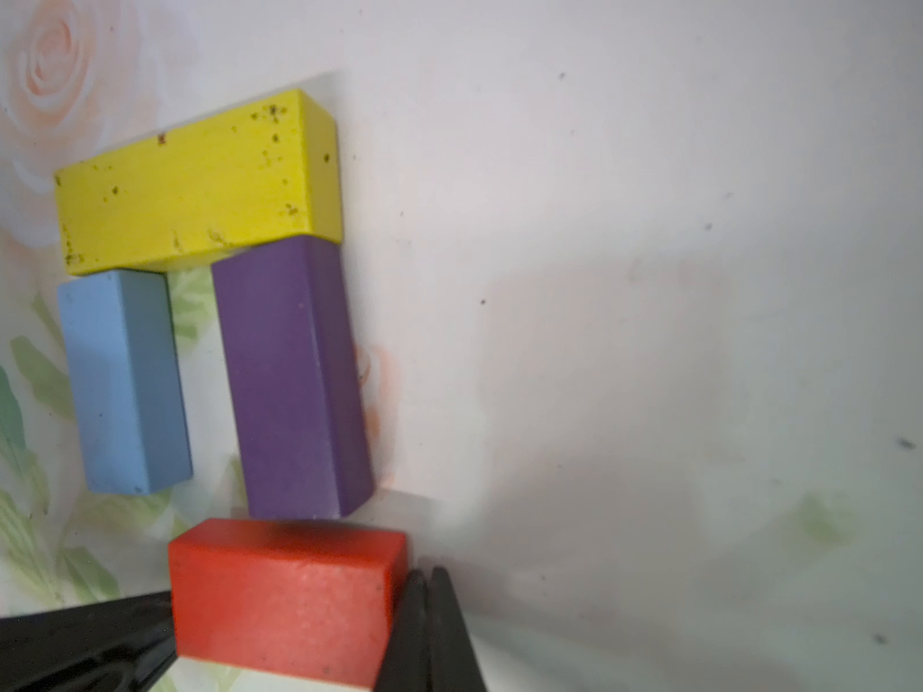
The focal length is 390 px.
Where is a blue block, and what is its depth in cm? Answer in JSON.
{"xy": [115, 308], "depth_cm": 11.0}
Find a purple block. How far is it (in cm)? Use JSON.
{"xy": [280, 284], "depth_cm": 8.9}
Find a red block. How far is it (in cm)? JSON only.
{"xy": [284, 594], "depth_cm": 9.3}
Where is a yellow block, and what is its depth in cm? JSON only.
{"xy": [234, 181], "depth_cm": 9.1}
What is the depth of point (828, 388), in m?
0.068
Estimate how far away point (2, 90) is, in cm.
14.2
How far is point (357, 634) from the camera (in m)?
0.089
